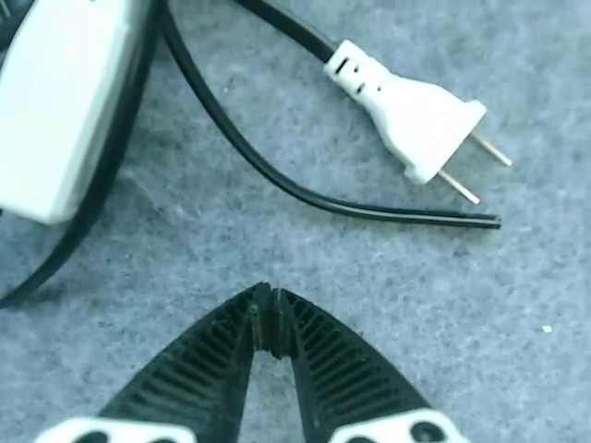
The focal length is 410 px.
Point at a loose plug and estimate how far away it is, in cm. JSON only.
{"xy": [411, 115], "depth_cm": 11.5}
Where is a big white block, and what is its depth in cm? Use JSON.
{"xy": [54, 101], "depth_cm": 9.5}
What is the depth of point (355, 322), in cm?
13.2
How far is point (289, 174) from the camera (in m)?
0.128
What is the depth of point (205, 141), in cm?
12.7
